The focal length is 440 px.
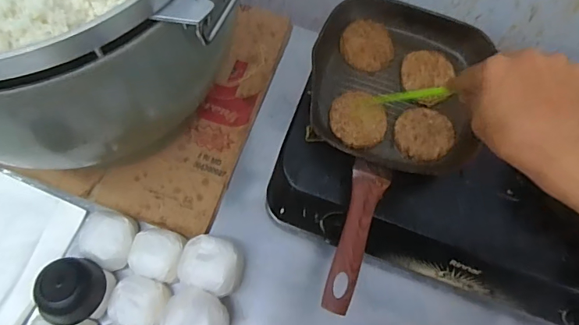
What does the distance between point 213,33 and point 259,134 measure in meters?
0.326

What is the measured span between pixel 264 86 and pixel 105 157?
289 millimetres

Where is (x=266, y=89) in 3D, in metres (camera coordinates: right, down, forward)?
(-0.041, -0.128, 0.761)

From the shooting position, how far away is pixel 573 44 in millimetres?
901

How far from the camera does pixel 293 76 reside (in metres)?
0.767

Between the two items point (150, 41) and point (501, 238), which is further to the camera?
point (501, 238)

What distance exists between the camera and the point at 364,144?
58.2cm

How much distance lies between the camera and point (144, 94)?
0.589 meters

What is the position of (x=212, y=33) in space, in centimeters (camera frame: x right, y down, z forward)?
(-7.6, -12.6, 42.3)

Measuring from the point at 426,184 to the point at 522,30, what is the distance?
530 millimetres

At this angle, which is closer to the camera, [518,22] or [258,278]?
[258,278]

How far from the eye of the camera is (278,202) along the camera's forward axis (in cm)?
64.6

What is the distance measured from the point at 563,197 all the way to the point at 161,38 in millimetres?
455

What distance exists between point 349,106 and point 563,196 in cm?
30.8

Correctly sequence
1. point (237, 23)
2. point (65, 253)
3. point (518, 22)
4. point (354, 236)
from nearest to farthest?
point (354, 236)
point (65, 253)
point (237, 23)
point (518, 22)

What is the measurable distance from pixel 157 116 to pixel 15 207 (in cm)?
27.3

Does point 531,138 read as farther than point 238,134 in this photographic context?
No

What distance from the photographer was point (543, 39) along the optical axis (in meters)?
0.928

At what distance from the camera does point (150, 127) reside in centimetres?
65.2

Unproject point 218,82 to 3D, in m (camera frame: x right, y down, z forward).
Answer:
(-0.125, -0.141, 0.761)

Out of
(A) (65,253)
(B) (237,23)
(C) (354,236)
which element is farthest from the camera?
(B) (237,23)

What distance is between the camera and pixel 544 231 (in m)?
0.581

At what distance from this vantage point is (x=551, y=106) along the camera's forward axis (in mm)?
340
